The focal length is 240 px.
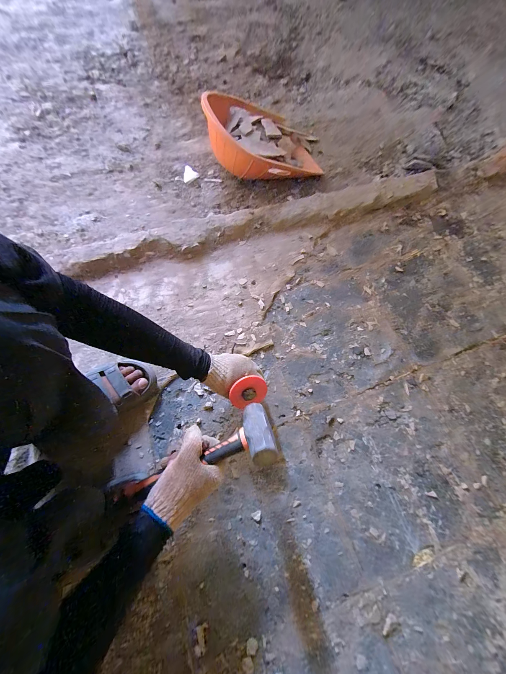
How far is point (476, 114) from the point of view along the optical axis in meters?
1.06

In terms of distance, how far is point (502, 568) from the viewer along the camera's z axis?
1.503 feet

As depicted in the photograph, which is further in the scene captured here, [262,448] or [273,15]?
[273,15]

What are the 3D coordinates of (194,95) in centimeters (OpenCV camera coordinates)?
(-25.4, -105.5, 103.3)

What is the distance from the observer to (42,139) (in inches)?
34.27

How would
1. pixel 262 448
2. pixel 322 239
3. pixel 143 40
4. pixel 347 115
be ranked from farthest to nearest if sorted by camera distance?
1. pixel 143 40
2. pixel 347 115
3. pixel 322 239
4. pixel 262 448

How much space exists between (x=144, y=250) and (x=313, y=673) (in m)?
0.97

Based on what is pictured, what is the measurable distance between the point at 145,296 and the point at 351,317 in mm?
574

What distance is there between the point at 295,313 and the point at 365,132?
0.95 metres

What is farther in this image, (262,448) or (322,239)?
(322,239)

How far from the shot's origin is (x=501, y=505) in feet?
1.63

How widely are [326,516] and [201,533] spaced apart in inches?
10.01

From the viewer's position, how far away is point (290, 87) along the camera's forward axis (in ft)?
3.63

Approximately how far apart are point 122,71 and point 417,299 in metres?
1.59

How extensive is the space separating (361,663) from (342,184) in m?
1.23

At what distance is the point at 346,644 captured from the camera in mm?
413

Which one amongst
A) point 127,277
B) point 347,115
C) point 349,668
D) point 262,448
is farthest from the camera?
point 347,115

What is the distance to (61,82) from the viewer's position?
999mm

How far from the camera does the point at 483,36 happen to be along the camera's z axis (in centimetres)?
130.2

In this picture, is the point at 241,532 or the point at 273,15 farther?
the point at 273,15

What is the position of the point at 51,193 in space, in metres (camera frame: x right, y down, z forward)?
(-0.668, -0.477, 0.783)

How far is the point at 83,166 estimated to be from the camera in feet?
2.74

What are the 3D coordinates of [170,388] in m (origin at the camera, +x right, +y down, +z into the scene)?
(-0.198, 0.123, 0.568)
